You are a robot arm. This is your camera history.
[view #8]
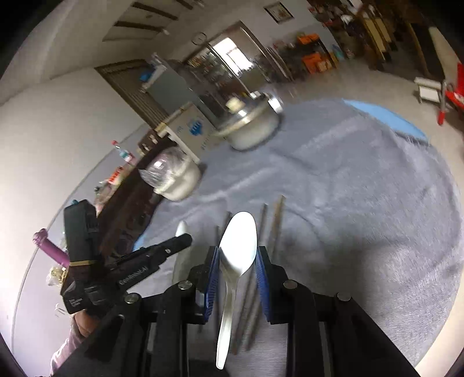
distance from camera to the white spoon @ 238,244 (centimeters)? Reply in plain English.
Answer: About 12.7 centimetres from the camera.
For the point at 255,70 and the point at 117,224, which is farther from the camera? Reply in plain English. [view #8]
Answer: The point at 255,70 sits farther back.
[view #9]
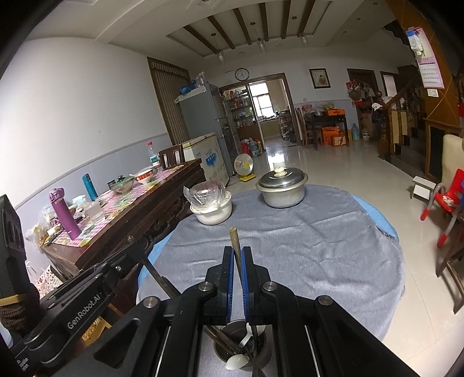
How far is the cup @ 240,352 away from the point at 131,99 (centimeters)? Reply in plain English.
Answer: The distance is about 256.8 centimetres.
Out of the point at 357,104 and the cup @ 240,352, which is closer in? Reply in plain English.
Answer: The cup @ 240,352 is closer.
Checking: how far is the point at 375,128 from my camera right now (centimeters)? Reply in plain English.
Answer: Roughly 311.9 centimetres.
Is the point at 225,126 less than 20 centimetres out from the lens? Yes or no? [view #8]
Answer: No.
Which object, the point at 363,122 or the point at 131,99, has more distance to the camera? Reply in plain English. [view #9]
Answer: The point at 363,122 is the more distant one.
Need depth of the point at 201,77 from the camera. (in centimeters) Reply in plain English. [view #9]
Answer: That's 252.8 centimetres.
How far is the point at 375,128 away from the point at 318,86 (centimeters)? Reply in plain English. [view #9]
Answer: 181.9 centimetres or so.
